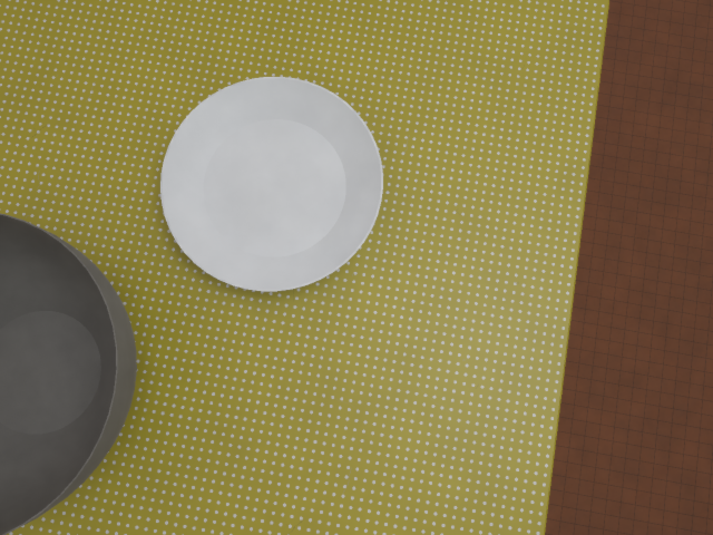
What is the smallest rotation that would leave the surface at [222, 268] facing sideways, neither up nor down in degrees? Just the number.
59

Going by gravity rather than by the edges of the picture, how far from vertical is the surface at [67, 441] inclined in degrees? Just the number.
52

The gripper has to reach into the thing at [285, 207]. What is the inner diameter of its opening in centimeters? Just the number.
20.5

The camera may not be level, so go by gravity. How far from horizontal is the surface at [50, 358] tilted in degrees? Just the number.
0

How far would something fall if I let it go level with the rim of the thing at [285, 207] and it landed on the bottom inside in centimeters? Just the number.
1.9

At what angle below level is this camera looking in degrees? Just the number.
81

